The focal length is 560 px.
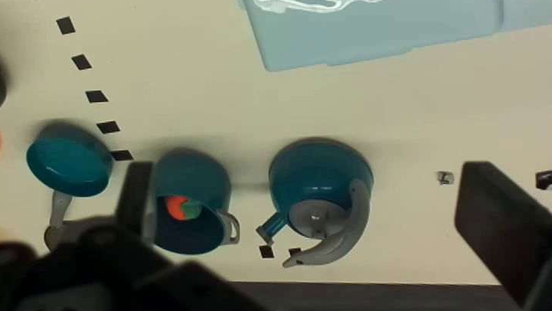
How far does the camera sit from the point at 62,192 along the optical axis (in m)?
0.770

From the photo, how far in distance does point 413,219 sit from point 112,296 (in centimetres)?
72.5

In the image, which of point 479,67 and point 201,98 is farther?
point 201,98

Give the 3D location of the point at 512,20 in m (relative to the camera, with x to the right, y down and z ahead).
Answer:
(0.133, -0.078, 0.337)

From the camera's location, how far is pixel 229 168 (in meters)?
0.758

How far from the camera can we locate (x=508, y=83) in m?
0.623

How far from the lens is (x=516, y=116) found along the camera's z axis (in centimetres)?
65.5

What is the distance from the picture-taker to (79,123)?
721 mm

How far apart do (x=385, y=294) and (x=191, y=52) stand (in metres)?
0.517

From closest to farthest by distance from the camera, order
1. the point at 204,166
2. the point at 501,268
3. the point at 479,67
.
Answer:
the point at 501,268, the point at 479,67, the point at 204,166

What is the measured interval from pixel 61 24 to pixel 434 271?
62.5 centimetres

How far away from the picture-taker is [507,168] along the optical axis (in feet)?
2.332

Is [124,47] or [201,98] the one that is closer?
[124,47]

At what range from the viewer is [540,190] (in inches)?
28.72

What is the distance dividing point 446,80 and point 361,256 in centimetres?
33.5

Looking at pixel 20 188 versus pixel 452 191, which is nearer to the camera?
pixel 452 191

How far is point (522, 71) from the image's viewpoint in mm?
612

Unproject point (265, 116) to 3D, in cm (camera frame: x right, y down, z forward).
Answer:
(-1.4, -4.8, 68.5)

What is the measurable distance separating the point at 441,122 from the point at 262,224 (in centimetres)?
30.3

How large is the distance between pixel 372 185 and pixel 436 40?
421mm

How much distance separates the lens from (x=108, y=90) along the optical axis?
2.223ft

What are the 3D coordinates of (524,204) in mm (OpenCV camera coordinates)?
(56, 11, 141)

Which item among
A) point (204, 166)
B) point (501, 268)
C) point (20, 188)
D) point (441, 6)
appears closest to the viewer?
point (501, 268)
